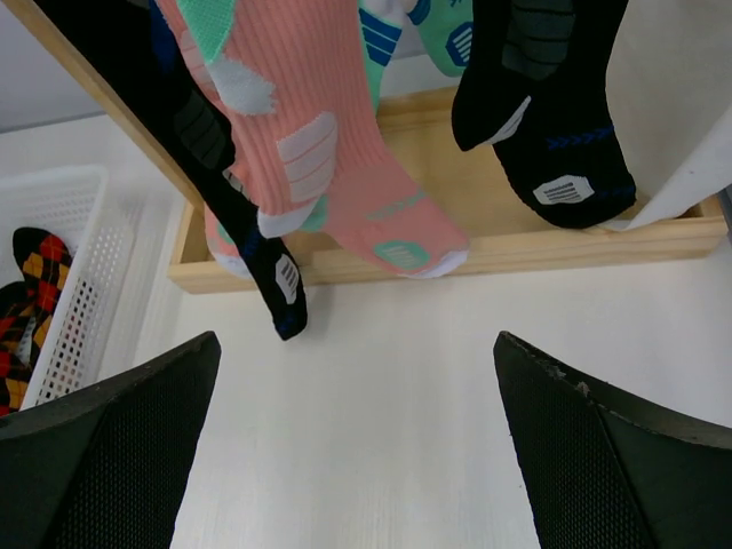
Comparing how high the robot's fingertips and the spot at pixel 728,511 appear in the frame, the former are higher.
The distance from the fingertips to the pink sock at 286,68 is 120 mm.
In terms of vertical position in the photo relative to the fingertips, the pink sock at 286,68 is further up.
